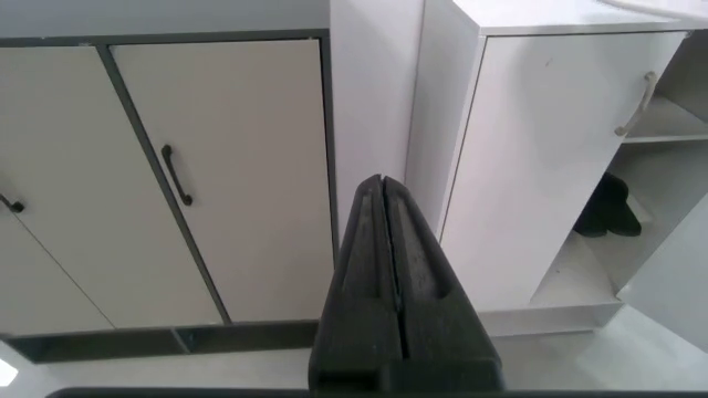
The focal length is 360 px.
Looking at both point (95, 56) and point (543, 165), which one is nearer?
point (95, 56)

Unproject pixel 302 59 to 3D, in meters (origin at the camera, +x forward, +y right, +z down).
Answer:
(0.430, -0.061, -0.173)

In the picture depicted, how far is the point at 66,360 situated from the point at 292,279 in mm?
671

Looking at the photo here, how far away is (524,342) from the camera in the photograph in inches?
37.73

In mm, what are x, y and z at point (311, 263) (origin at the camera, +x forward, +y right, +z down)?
(697, -81, 116)

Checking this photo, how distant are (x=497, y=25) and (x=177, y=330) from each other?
34.41 inches

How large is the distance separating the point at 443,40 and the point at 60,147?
1.881ft

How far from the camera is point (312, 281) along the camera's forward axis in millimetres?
736

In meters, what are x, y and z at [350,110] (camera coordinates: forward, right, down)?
(0.795, -0.007, -0.207)

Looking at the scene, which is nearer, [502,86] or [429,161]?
[502,86]

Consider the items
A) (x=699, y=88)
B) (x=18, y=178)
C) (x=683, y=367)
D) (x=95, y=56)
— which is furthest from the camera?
(x=683, y=367)

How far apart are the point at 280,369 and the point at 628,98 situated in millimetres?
892

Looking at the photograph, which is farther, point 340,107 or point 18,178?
point 340,107

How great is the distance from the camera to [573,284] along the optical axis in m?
0.913

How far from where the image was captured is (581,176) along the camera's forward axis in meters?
0.592

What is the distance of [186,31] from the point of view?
406 millimetres

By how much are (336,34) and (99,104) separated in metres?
0.422

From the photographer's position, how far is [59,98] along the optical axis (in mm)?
438

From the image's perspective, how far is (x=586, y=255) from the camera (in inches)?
38.06

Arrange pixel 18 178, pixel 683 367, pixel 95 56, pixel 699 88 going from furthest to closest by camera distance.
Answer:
pixel 683 367
pixel 699 88
pixel 18 178
pixel 95 56

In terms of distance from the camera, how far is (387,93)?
30.49 inches

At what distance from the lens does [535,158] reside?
55.9 centimetres

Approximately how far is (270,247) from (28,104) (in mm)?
387
